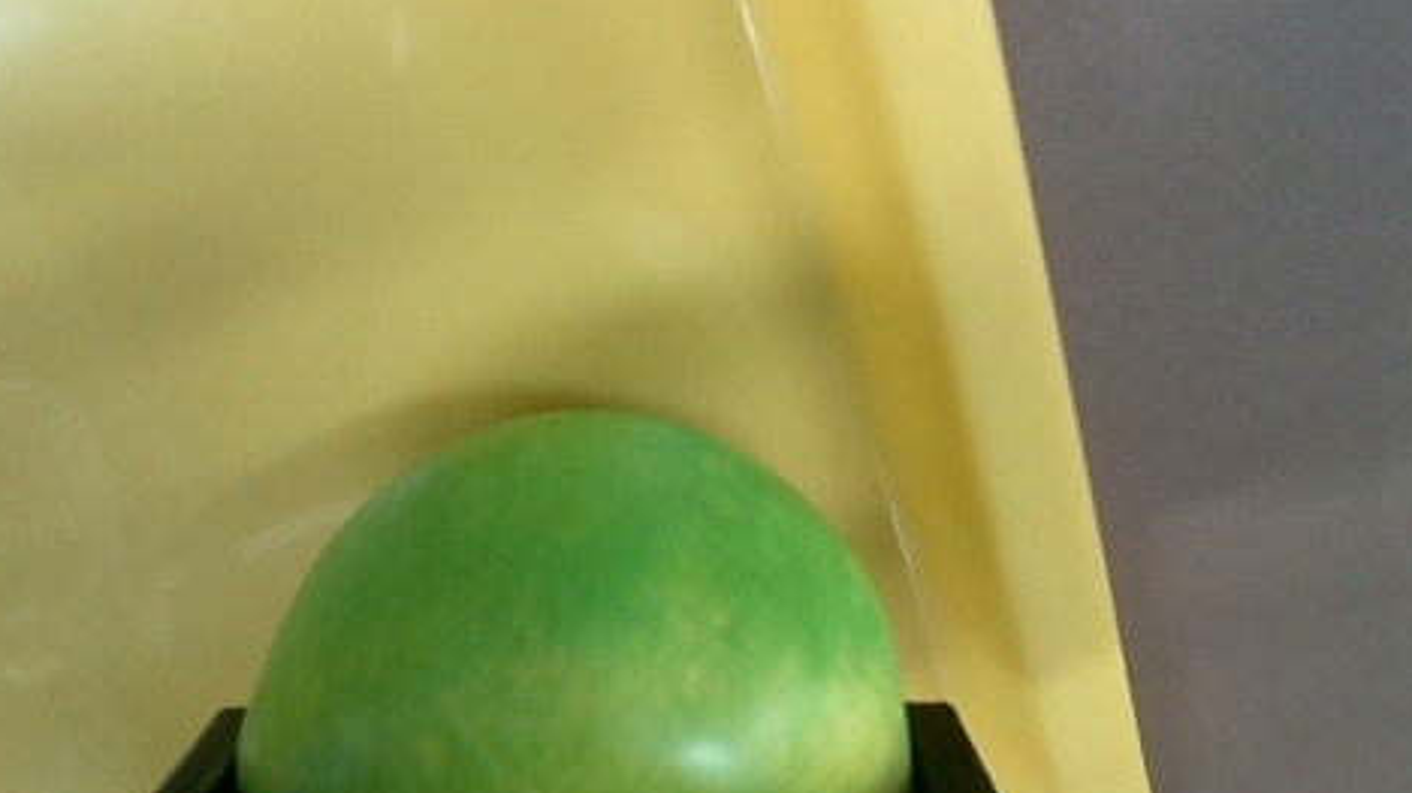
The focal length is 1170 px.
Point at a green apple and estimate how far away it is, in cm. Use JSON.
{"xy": [586, 701], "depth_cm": 11.3}
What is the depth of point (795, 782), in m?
0.116
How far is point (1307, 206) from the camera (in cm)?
17.3
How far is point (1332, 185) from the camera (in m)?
0.172
